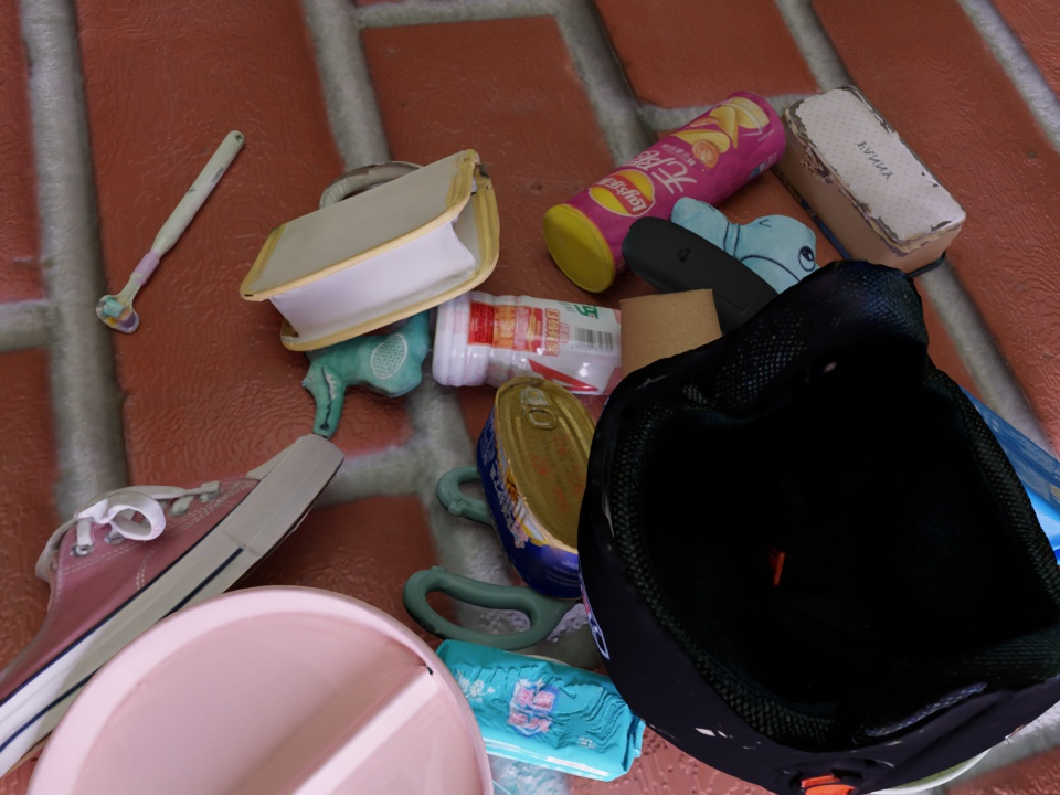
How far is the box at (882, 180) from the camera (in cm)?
84.3
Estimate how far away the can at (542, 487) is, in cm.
63.8
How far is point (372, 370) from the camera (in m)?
0.66
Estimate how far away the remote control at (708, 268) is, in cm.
70.6
